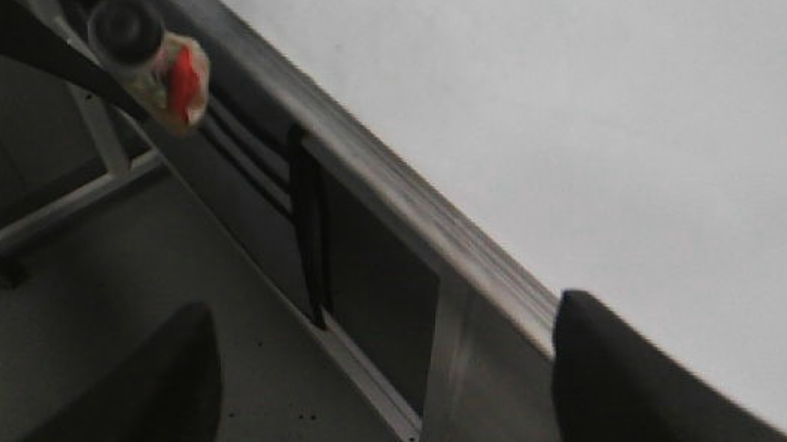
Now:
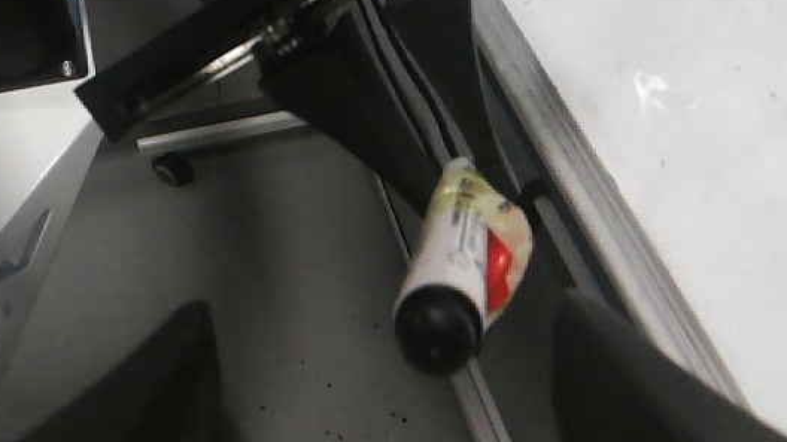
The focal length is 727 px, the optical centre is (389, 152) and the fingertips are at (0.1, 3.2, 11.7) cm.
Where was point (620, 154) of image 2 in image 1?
[308, 53]
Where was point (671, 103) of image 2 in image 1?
out of view
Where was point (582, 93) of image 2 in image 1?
[266, 18]
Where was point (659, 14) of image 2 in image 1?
out of view
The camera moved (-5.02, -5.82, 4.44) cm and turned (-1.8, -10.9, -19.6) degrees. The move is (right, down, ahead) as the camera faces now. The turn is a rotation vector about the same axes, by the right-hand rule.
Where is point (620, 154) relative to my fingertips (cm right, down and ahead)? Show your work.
Match in image 1: (308, 53)
Lens distortion: small
Corrected for the turn = (308, 53) rotated by (1.8, 10.9, 19.6) degrees = (486, 32)
Disparity in x = 486 - 620 = -134 px
Pixels from centre = 486 - 389 = 97 px
Depth = (focal length · move right - pixels from centre · move ahead) / disparity = (727 · (-5.02) - 97 · 4.44) / (-134) = (-3649.54 - 430.68) / (-134) = -4080.22 / (-134) = 30.4 cm
Right of the camera = (x - centre x) · depth / focal length = (620 - 389) · 30.4 / 727 = 9.7 cm
Down from the camera = (y - centre y) · depth / focal length = (154 - 152) · 30.4 / 727 = 0.1 cm
Offset = (right, down, depth) - fingertips = (9.7, 0.1, 30.4) - (0.1, 3.2, 11.7) = (9.6, -3.1, 18.7) cm
If I closed now, would that point be between the fingertips? no
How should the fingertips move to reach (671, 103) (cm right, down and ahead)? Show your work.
Match in image 1: out of view, so can't triangulate
Depth by eye ≈ 29.6 cm
Right of the camera = (x - centre x) · depth / focal length = (671 - 389) · 29.6 / 727 = 11.5 cm
Down from the camera = (y - centre y) · depth / focal length = (103 - 152) · 29.6 / 727 = -2.0 cm
Offset = (right, down, depth) - fingertips = (11.5, -2.0, 29.6) - (0.1, 3.2, 11.7) = (11.4, -5.2, 17.9) cm
If I closed now, would that point be between the fingertips? no
